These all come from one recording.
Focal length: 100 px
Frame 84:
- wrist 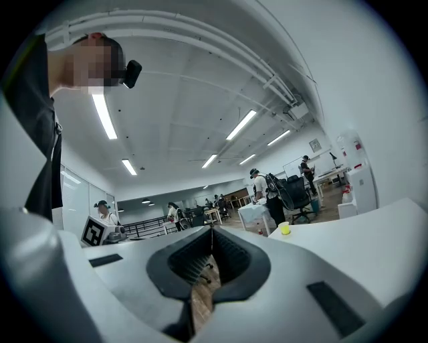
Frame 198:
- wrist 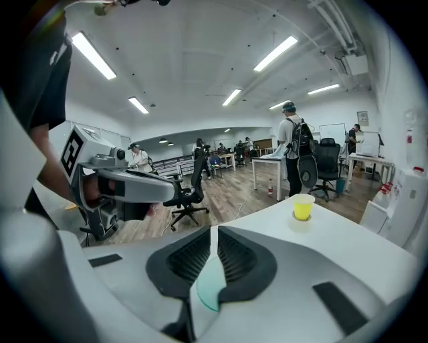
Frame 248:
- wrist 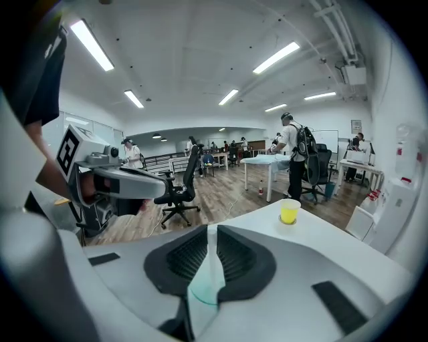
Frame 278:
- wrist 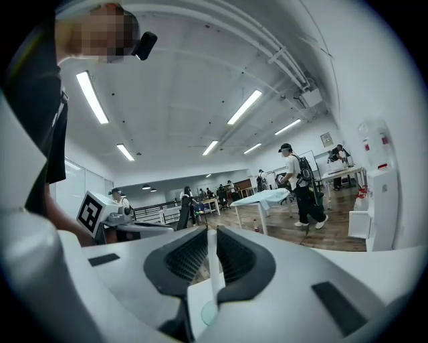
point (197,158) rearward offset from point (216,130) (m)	1.03
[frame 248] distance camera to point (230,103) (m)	4.40
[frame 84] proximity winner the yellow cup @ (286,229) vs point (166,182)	yellow cup @ (286,229)
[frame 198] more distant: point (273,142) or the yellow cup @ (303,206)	point (273,142)
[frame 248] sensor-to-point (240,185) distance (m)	2.68
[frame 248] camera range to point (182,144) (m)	5.36
